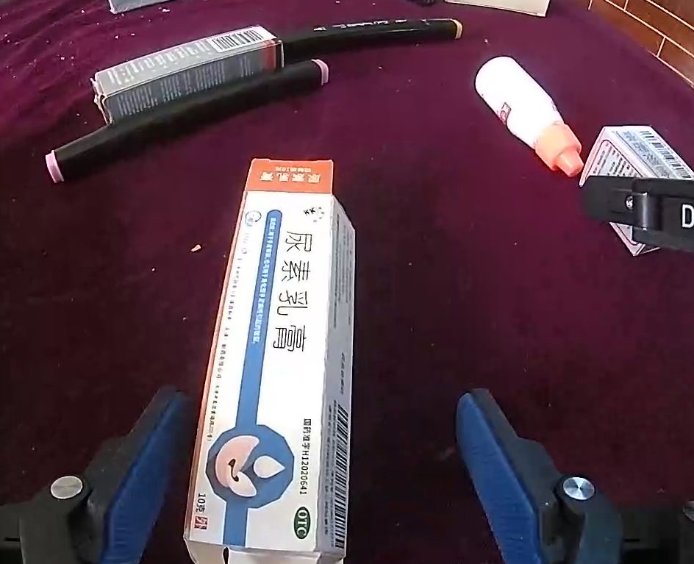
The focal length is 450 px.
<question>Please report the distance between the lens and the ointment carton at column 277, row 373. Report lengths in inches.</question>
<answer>Roughly 3.9 inches</answer>
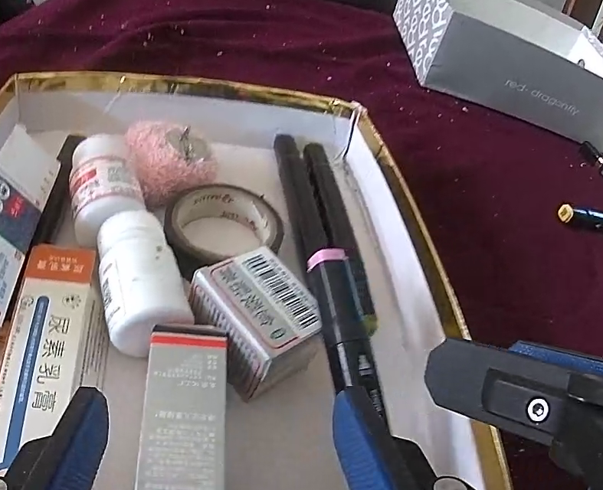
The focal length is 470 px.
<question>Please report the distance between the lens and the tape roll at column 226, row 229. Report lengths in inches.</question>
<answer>Roughly 9.2 inches</answer>
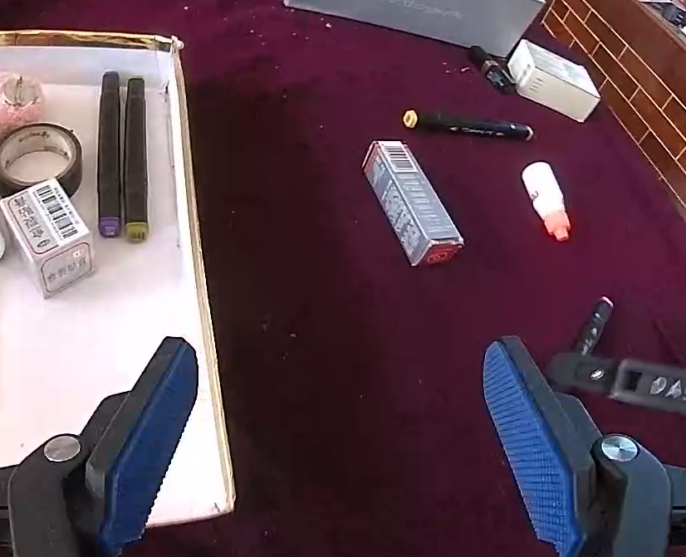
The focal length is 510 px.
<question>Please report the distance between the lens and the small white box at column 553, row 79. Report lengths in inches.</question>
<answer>Roughly 20.4 inches</answer>
